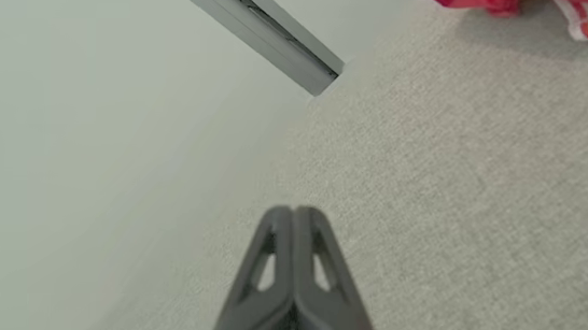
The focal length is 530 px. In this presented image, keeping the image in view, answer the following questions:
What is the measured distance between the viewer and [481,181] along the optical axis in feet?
0.716

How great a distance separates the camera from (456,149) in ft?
0.795

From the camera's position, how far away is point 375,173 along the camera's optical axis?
281mm

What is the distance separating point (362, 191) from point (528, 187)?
0.098m

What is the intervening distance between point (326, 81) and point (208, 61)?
0.163 metres

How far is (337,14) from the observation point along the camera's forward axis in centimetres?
68.9

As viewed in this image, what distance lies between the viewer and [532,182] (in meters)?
0.198

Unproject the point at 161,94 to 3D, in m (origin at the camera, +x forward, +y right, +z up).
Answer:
(0.732, -0.183, 0.099)

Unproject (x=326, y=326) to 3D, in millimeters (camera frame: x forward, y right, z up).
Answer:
(70, 4, -22)

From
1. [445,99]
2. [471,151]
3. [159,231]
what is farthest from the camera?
[159,231]

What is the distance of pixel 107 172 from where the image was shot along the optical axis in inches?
31.43

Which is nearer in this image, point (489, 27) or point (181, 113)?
point (489, 27)

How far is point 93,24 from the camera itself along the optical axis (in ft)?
2.214

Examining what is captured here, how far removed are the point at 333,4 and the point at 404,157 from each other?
45.7 cm

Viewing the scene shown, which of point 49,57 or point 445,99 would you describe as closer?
point 445,99

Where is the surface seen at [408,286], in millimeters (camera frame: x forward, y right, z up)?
(216, 48, -50)

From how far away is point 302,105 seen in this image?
752mm

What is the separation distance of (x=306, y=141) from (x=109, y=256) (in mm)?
626

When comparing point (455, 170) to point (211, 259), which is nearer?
point (455, 170)

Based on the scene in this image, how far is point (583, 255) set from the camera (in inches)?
6.58

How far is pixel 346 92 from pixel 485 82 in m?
0.144

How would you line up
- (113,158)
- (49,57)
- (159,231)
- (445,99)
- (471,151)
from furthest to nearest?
(159,231) > (113,158) > (49,57) > (445,99) > (471,151)

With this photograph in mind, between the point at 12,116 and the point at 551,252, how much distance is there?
29.41 inches
